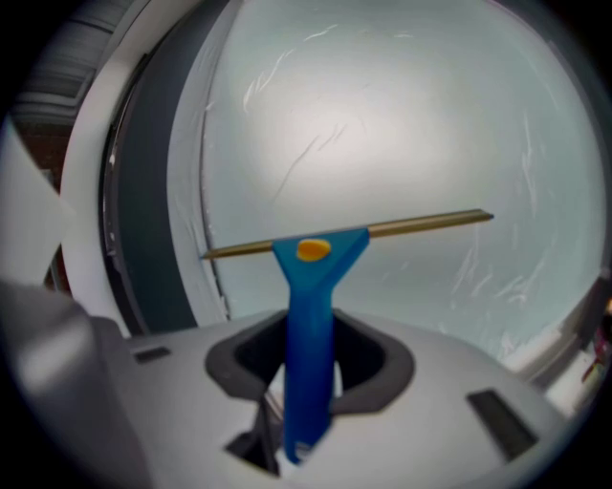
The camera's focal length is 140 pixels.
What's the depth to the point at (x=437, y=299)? Roughly 13 centimetres.
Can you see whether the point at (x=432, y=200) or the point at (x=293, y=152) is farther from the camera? The point at (x=293, y=152).
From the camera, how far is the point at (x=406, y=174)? Roughly 12 centimetres.
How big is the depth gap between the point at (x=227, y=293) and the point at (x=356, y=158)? Roughly 8 centimetres.
